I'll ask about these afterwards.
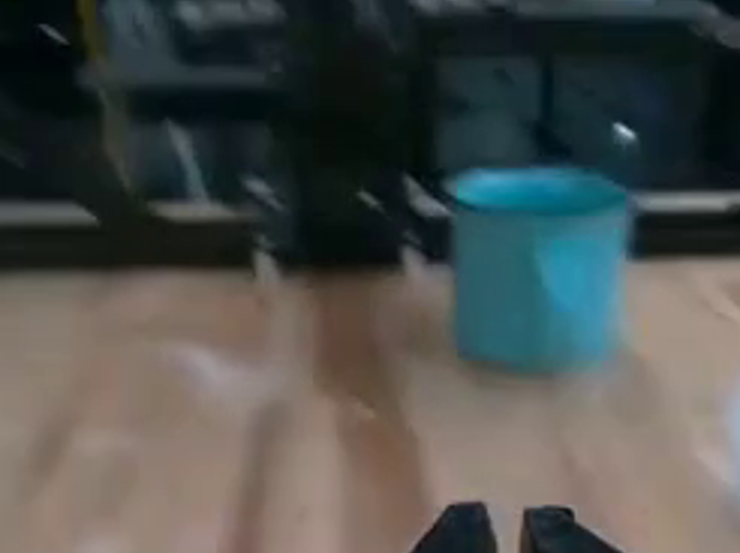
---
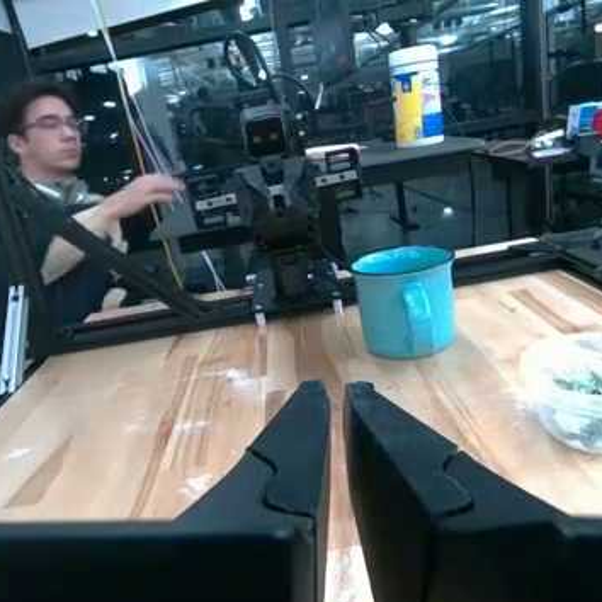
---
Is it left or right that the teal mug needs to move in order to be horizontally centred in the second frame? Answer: Left
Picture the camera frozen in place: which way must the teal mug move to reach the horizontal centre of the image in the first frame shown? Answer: Left
